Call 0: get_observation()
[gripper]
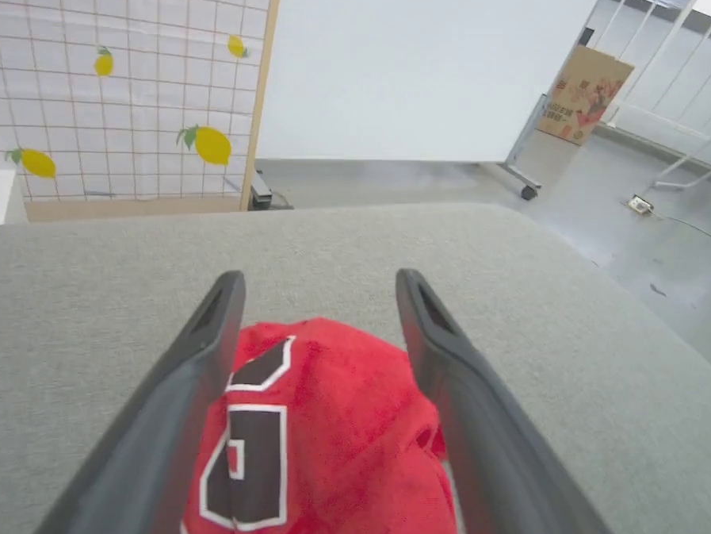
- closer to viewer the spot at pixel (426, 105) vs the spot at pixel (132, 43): the spot at pixel (132, 43)
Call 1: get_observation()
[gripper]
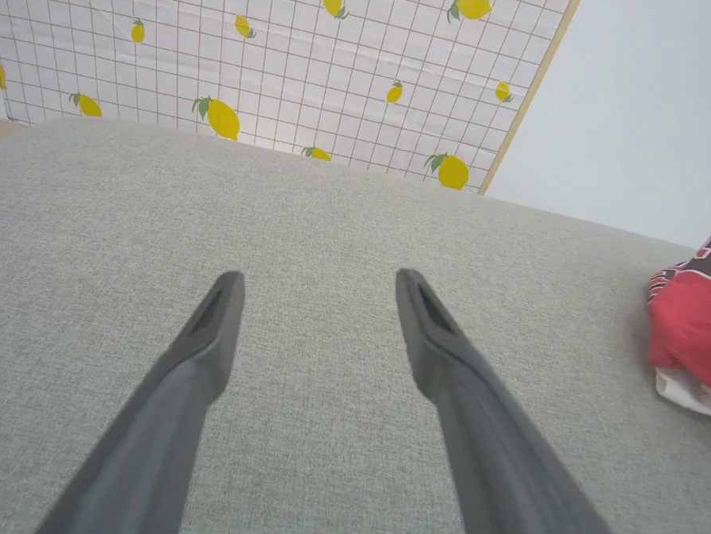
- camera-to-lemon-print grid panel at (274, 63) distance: 0.82 m
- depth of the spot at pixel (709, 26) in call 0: 2.96 m
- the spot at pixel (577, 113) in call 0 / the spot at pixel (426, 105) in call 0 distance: 2.03 m
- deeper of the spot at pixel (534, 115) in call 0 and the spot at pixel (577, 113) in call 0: the spot at pixel (577, 113) in call 0
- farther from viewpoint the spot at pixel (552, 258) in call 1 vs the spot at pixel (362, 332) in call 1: the spot at pixel (552, 258) in call 1
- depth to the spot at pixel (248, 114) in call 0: 0.79 m
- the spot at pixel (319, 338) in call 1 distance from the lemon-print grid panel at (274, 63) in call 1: 0.79 m
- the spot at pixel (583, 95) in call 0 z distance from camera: 2.68 m
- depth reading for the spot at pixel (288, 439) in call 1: 0.18 m
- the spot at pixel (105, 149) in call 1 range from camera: 0.34 m
